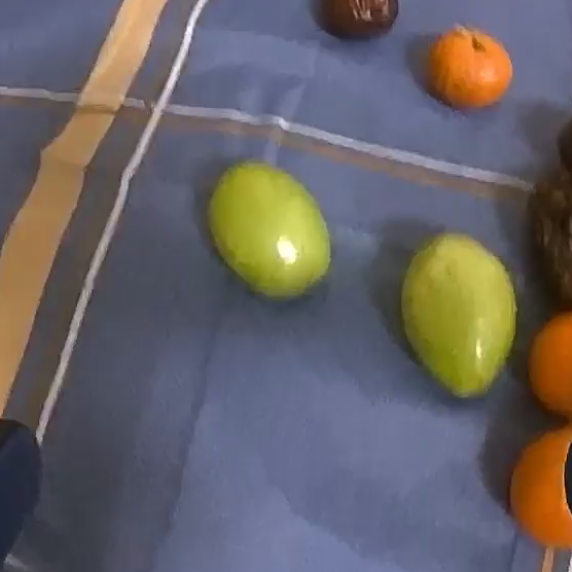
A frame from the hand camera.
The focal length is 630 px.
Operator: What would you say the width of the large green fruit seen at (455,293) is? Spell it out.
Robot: Four centimetres
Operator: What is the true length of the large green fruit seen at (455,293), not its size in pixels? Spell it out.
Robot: Five centimetres
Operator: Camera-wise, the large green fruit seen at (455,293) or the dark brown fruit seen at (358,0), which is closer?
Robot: The large green fruit
